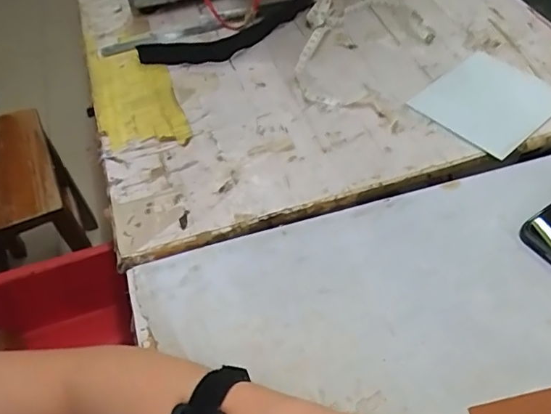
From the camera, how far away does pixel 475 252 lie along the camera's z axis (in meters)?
0.446

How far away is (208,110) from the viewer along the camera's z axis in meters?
0.579

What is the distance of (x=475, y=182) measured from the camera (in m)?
0.504

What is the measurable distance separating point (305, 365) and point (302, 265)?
0.290 feet

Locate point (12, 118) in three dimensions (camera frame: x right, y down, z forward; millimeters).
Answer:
(-545, -184, 1022)

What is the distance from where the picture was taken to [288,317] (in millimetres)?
414

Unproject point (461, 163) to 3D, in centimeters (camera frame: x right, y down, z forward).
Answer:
(19.4, -4.5, 51.7)

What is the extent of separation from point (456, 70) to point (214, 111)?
300 millimetres

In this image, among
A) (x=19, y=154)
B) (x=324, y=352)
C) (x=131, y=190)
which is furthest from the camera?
(x=19, y=154)

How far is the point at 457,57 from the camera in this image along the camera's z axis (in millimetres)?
623

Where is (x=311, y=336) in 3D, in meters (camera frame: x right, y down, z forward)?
(0.029, 0.106, 0.406)

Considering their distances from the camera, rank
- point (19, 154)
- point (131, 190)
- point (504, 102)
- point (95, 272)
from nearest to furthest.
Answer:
point (131, 190)
point (504, 102)
point (95, 272)
point (19, 154)

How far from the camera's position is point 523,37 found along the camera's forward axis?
636mm

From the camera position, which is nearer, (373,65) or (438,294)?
(438,294)

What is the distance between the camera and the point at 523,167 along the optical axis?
51.6 cm

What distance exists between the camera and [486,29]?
0.651m

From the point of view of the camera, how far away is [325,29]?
645 mm

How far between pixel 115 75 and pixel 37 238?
2.972 ft

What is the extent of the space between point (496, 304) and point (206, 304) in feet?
0.803

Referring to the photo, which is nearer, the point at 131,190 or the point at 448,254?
the point at 448,254

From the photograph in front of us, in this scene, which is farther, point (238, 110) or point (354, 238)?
point (238, 110)

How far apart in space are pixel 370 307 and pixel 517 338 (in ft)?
0.394

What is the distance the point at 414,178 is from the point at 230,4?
1.285 ft
